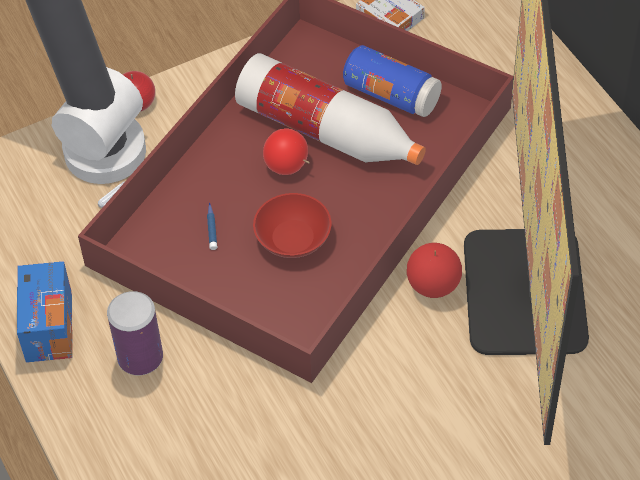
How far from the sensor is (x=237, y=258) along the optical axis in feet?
8.058

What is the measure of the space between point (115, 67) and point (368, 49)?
4.234 feet

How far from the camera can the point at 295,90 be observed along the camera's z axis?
2.540 meters

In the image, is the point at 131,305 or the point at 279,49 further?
the point at 279,49

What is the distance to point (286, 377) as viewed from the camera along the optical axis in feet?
7.653

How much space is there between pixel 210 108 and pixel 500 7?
53.5 cm

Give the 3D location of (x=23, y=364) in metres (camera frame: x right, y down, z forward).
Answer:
(-0.425, 0.178, 2.357)

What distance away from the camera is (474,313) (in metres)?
2.378

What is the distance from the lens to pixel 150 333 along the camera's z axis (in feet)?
7.452

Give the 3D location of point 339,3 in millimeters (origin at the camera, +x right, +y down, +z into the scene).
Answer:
(32, -384, 2669)

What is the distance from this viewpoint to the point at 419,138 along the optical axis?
2588 millimetres

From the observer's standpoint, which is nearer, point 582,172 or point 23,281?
point 23,281

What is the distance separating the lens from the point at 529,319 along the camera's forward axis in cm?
237.0

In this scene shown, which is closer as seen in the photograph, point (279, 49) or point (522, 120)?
point (522, 120)

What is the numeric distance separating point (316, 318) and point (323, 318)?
1.0 centimetres

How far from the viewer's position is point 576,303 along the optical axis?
2.384m

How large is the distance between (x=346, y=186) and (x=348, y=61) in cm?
21.3
